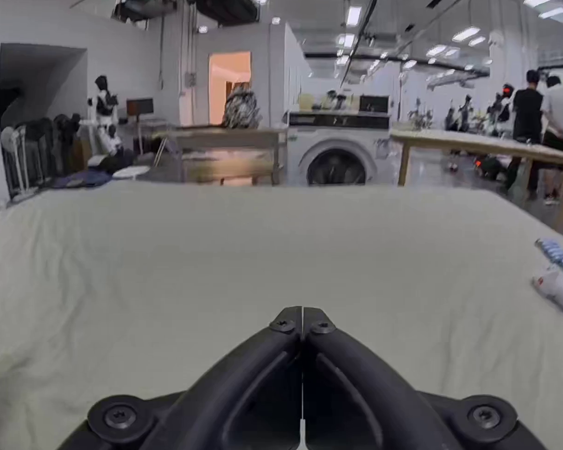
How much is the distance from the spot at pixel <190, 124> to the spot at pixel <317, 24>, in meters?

roughly 5.137 m

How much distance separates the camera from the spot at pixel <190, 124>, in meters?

roughly 6.016 m

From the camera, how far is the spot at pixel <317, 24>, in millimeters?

roughly 6621 mm

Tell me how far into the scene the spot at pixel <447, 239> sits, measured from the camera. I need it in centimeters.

roughly 56.0 cm

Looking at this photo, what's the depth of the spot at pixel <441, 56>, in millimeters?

roughly 5890 mm

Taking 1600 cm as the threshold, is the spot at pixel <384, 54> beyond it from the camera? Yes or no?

no

